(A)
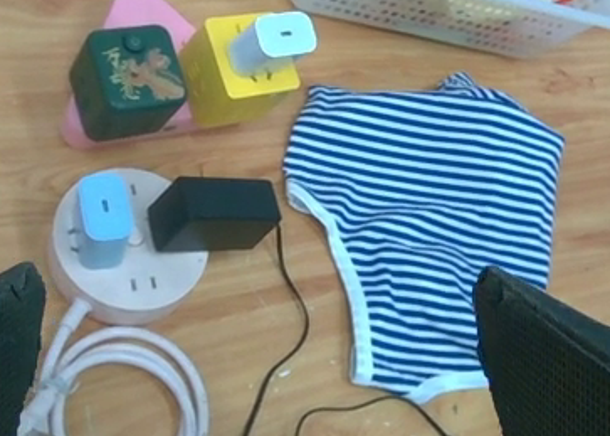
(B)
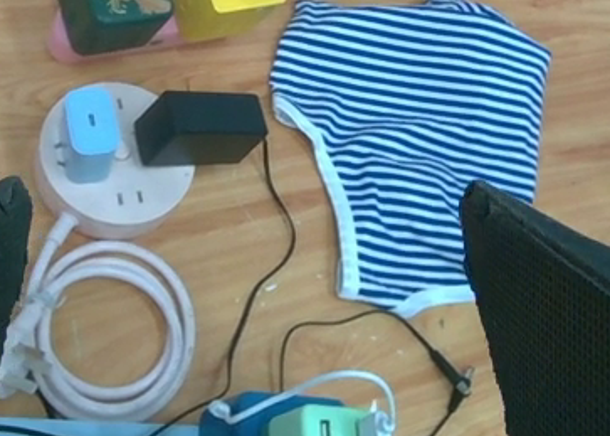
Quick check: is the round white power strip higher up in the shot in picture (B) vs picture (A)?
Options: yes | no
yes
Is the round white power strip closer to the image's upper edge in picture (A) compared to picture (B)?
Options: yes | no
no
